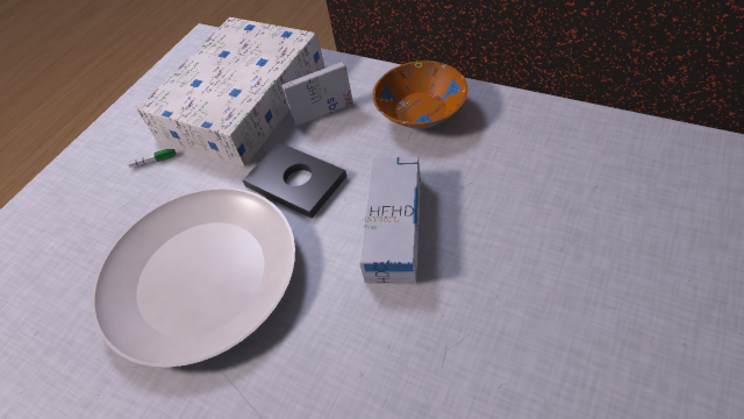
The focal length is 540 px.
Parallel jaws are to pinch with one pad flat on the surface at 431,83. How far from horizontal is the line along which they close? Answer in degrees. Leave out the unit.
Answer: 41
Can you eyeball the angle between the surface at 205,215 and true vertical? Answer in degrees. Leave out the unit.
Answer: 67
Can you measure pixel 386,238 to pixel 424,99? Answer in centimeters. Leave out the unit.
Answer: 19.9
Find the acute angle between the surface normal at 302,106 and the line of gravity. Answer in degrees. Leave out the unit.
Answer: 90
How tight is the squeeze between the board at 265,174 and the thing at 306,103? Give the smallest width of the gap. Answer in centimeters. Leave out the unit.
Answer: 3.3
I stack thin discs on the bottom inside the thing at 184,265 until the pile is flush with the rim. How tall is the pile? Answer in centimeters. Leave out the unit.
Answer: 1.5
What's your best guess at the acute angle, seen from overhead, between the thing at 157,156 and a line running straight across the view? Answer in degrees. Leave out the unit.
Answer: 16
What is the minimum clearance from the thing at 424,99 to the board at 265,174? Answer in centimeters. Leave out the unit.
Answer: 6.6
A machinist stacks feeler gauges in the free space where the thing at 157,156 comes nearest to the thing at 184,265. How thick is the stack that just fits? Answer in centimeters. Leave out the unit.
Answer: 7.6
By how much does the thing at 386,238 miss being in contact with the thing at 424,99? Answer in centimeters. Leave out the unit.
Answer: 4.4
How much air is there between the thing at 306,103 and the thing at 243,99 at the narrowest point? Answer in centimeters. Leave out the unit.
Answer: 1.4
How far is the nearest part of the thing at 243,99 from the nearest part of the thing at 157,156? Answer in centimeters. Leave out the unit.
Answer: 0.8
